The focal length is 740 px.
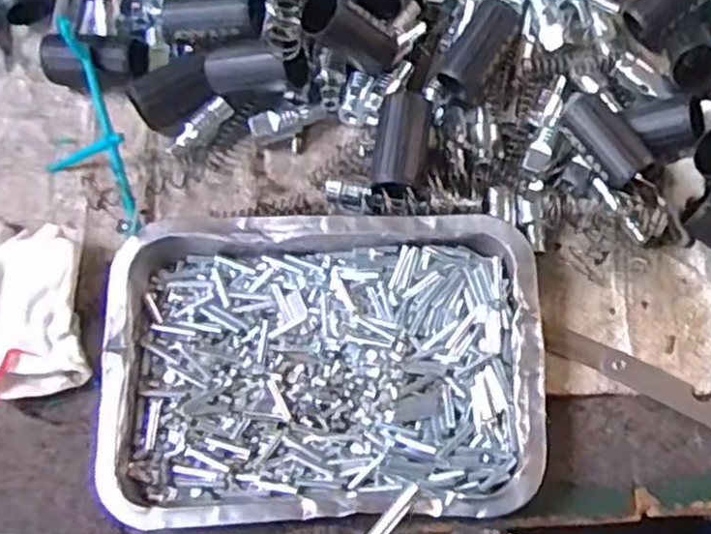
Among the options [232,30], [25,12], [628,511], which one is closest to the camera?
[628,511]

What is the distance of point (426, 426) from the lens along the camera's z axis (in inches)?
17.22

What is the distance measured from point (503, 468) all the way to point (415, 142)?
0.210 metres

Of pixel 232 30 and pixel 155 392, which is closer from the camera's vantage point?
pixel 155 392

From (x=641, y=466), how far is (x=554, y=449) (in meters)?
0.054

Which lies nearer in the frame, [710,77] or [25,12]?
[710,77]

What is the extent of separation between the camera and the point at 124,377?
456 millimetres

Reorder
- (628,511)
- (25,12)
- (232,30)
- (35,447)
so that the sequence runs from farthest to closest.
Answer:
1. (25,12)
2. (232,30)
3. (35,447)
4. (628,511)

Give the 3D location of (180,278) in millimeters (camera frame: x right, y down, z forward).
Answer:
(-110, 9, 491)

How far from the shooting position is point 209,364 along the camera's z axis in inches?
18.56

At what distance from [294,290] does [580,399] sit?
0.193 metres

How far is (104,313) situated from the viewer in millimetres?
467

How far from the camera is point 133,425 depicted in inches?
17.81

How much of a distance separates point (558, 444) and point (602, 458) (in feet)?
0.092

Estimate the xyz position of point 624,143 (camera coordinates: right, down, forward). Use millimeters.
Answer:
(170, -77, 460)

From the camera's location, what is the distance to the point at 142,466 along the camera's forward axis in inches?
17.63

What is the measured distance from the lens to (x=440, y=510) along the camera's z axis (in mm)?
409

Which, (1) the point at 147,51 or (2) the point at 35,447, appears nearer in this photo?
(2) the point at 35,447

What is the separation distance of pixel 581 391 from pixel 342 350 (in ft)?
0.502

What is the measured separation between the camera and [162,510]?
1.394 feet

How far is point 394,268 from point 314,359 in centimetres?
7.6

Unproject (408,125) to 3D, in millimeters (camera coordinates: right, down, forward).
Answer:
(35, -89, 479)

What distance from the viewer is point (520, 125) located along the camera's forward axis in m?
0.512
